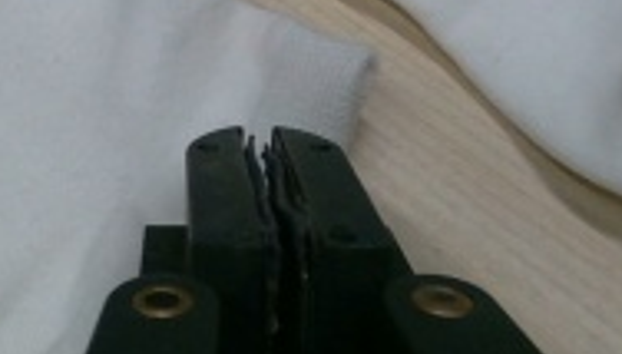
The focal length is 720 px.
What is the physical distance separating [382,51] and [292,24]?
2.0 centimetres

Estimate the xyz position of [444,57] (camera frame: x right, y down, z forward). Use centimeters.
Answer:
(2.3, -2.1, 13.3)

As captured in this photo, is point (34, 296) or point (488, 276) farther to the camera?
point (488, 276)

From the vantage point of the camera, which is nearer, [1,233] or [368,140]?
[1,233]

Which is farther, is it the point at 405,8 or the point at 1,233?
the point at 405,8

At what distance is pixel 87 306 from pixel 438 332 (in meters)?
0.05

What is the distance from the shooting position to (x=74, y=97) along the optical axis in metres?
0.11

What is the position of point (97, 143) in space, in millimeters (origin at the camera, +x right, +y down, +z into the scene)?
(-33, -5, 109)

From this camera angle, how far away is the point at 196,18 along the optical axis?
12.2 cm

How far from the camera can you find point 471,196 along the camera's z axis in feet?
0.40

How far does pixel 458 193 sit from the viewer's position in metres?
0.12

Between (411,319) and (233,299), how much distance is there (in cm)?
1.9

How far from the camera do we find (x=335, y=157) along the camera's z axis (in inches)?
3.66

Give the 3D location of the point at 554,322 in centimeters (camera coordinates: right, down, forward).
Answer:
(3.5, 2.1, 11.5)

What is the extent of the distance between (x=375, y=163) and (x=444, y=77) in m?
0.02

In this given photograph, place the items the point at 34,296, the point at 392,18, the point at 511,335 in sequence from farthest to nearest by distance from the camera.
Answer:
the point at 392,18 > the point at 34,296 > the point at 511,335

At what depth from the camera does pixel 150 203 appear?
0.332ft

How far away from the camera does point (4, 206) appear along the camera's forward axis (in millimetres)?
100

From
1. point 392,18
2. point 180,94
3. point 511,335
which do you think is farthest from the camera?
point 392,18

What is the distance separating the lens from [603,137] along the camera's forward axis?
0.418ft

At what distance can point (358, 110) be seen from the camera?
4.76 inches

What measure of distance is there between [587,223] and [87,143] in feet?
0.26

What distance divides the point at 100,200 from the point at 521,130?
0.07 meters
